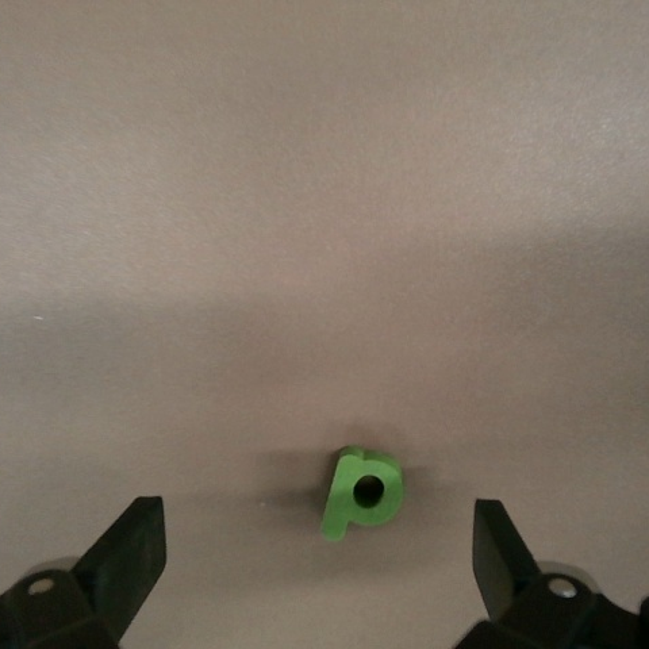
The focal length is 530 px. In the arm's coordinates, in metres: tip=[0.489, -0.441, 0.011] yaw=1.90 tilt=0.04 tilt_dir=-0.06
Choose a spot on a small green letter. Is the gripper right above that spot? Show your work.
Small green letter: pixel (367, 492)
Where the gripper would land: (321, 511)
Offset right in the picture ~ 0.015 m
Offset up in the picture ~ 0.003 m
Picture right, in the arm's axes = (cos(yaw), sin(yaw)) = (cos(1.90), sin(1.90)) = (-0.323, 0.946)
Picture up, in the arm's axes = (-sin(yaw), cos(yaw)) = (-0.946, -0.323)
Move = offset right * picture right + offset up * picture up = 0.015 * (-0.323, 0.946) + 0.003 * (-0.946, -0.323) = (-0.008, 0.013) m
Target = tip + move = (0.489, -0.441) + (-0.008, 0.013) = (0.481, -0.428) m
Length of the move = sqrt((-0.008)**2 + 0.013**2) = 0.015 m
Lined up (within 0.02 m)? 0.015 < 0.02, so yes
